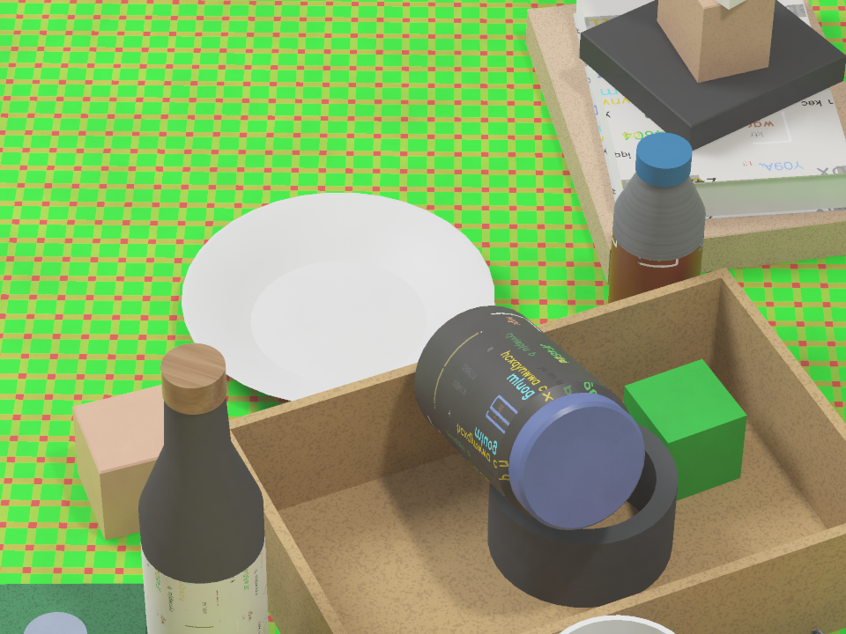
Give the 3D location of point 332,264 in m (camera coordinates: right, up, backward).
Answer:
(-0.052, 0.030, -1.904)

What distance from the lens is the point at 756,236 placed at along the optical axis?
1895mm

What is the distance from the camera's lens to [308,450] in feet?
5.716

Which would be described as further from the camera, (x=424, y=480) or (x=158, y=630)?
(x=424, y=480)

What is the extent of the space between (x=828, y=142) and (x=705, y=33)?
9.7 cm

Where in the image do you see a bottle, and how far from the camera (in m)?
[201,511], 1.550 m

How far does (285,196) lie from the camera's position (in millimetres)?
1954

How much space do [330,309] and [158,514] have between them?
340 millimetres

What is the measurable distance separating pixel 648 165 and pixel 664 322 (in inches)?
3.67

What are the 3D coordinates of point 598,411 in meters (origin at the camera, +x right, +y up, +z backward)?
(0.086, -0.046, -1.611)

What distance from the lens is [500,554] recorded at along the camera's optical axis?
1.724 m

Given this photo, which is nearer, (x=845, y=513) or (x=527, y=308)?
(x=845, y=513)

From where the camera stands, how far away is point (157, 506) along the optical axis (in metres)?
1.559

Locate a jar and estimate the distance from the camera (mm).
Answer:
(530, 417), 1615 mm

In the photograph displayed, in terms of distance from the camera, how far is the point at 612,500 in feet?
5.359

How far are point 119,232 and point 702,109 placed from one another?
0.347 meters

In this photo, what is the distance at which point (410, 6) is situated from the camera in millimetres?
2088

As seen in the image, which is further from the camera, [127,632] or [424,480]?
[424,480]

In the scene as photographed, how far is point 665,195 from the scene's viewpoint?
1.770 m
